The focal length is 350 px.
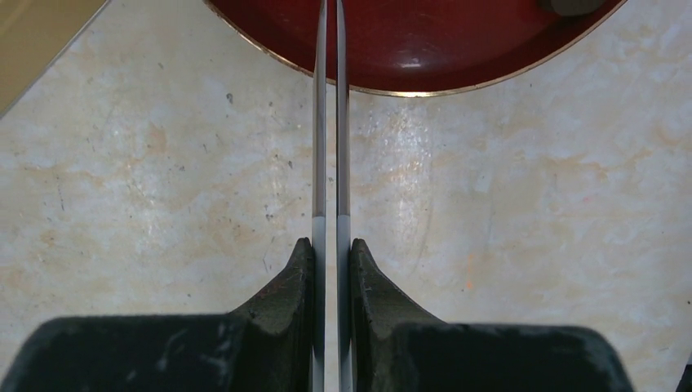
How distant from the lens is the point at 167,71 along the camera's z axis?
0.706 ft

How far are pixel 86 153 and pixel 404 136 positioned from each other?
8.29 inches

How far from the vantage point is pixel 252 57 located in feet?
0.703

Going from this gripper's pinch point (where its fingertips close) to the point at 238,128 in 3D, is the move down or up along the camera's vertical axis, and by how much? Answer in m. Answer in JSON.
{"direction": "up", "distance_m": 0.066}

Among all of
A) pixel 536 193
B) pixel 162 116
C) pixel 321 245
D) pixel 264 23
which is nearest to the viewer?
pixel 321 245

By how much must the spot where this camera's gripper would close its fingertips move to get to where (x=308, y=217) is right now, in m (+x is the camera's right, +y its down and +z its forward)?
(-0.023, -0.007, 0.103)

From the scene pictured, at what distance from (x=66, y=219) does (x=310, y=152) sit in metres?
0.179

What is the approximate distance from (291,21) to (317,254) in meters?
0.149

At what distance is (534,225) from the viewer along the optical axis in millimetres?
261

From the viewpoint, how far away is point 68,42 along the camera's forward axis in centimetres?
20.4

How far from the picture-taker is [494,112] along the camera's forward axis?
0.231 metres

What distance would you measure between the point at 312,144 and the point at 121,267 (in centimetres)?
17.2

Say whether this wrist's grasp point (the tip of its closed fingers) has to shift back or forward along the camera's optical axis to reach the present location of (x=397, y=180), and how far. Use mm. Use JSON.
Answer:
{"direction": "forward", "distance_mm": 96}

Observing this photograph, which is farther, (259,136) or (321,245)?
(259,136)

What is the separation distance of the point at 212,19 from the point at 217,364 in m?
0.223

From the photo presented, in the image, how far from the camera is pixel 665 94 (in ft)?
0.758

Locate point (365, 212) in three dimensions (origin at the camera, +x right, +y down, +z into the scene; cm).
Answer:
(1.3, 1.0, 25.2)

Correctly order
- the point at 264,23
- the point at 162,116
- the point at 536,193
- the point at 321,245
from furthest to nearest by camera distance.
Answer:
the point at 536,193 → the point at 162,116 → the point at 264,23 → the point at 321,245

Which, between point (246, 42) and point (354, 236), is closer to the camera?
point (246, 42)

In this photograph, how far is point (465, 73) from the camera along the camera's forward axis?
0.693 ft

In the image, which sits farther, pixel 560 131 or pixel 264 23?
pixel 560 131

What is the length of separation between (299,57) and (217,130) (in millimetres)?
73

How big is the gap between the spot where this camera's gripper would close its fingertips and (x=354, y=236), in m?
0.110

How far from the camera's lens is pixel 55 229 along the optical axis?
24.8 cm

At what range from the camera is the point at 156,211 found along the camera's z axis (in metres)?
0.246

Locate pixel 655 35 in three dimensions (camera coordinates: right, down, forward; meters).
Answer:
(0.194, -0.102, 0.218)

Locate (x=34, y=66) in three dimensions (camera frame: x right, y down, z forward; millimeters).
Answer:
(-180, -76, 201)
